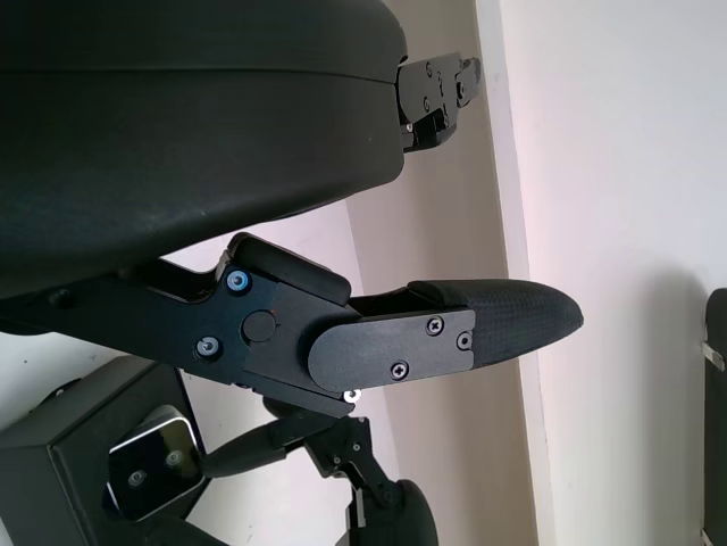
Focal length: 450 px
Does the box located at <58, 478> lie beyond 5 in of the camera? Answer yes or no. Yes.
Estimate the distance that separates the box located at <58, 478> and the spot at <426, 485>. (in inches) 22.3 in or so.
Now find how far the spot at <289, 520> is from the spot at <599, 440>. (in inches) My estimate is 20.4 in.
Determine the distance from the spot at <723, 399> to the spot at <642, 122>. (in inches) About 15.9 in.
Camera-wise, the spot at <723, 399> or the spot at <65, 518>, which is closer? I'd say the spot at <65, 518>.
Distance of the spot at <666, 118> from the lens (inches)? Looks like 21.3 in.
Depth reading at the spot at <426, 485> (inches)? That's 24.9 in.
For this image, determine the depth of the spot at <289, 520>. (in inches) The depth is 15.0 in.
